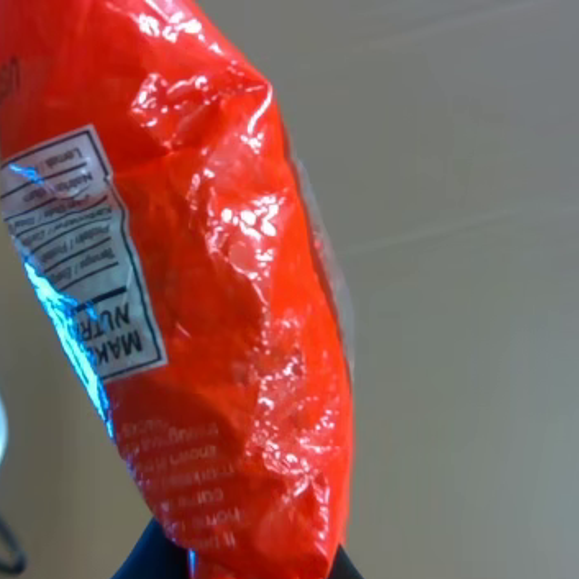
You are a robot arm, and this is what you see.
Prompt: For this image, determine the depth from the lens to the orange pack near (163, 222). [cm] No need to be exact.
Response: 6

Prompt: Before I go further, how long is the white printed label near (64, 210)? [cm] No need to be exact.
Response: 3

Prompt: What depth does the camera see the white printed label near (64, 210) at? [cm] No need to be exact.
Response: 6

